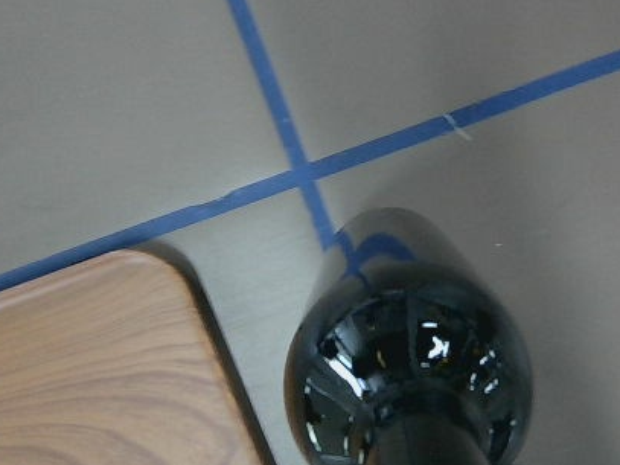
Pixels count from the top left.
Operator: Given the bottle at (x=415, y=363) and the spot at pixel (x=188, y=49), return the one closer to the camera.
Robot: bottle at (x=415, y=363)
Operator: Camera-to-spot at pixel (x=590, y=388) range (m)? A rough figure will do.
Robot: 0.39
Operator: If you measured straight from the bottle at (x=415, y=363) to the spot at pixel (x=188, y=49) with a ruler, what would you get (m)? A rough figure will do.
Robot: 0.26
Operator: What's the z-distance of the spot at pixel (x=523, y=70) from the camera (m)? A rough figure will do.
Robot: 0.37
